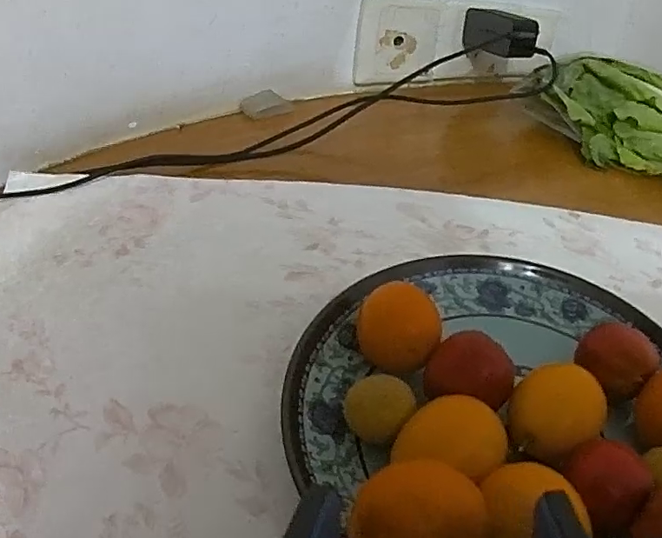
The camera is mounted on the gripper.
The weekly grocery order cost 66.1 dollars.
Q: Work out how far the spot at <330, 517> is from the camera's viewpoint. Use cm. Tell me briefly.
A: 9.8 cm or so.
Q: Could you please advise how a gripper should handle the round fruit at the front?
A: Grip gently to avoid bruising.
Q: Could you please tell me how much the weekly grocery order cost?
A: The weekly grocery order cost 66.1 dollars.
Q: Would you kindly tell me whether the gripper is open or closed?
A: Open.
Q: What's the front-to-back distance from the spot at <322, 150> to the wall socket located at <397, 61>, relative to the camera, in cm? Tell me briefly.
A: 10.5 cm, approximately.
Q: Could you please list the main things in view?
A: Fruit, plate, patterned cloth, leafy greens, cable, plug, sockets.
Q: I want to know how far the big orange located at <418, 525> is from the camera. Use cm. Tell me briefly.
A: Estimated at 11.3 cm.
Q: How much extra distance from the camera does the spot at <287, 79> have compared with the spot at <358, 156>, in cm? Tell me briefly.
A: Close to 7.3 cm.
